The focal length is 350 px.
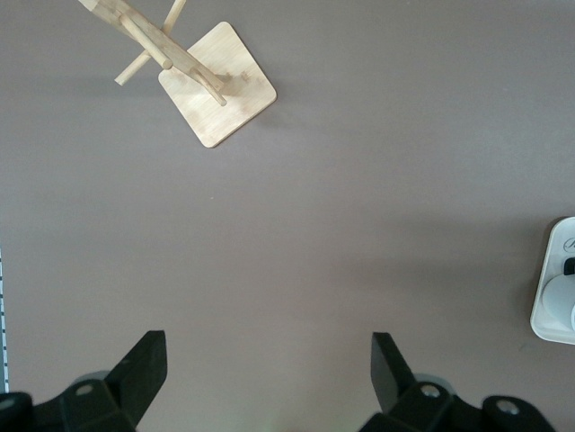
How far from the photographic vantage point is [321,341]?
2.194ft

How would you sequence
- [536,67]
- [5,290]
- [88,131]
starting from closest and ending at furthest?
[536,67]
[88,131]
[5,290]

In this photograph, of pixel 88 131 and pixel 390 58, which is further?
pixel 88 131

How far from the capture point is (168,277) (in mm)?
689

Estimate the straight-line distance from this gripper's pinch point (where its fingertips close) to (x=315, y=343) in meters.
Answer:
0.539

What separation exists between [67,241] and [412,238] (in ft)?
2.223

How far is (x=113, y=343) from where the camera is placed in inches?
28.49

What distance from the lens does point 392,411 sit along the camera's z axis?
3.61 inches

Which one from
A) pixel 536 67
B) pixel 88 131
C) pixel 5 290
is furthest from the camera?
pixel 5 290

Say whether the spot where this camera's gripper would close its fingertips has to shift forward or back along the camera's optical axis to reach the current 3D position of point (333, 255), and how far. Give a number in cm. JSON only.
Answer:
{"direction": "forward", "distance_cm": 47.8}

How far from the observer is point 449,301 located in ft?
2.064

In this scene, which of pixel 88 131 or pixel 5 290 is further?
pixel 5 290

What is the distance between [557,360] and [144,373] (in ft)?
2.467

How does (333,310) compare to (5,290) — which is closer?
(333,310)

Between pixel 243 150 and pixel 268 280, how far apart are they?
246 mm

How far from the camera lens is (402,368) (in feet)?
0.389

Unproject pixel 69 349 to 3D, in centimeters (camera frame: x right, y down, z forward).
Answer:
(-47.3, 27.8, 73.9)

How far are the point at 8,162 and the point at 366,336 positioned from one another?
0.786 m

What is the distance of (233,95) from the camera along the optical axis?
0.616 metres

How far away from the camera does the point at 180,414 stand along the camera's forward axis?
0.728m

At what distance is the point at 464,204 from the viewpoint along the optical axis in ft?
1.979

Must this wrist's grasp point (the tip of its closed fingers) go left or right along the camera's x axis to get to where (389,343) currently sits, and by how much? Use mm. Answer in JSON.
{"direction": "right", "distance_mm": 50}

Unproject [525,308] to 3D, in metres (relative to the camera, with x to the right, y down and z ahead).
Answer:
(0.418, 0.157, 0.615)

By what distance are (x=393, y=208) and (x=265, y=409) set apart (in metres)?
0.475

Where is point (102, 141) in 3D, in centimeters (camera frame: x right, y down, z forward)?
(-36.1, -15.0, 66.6)

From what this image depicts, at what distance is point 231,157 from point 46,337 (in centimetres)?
56.3

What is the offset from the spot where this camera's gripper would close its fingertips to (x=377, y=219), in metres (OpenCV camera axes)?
(0.167, -0.063, 0.460)
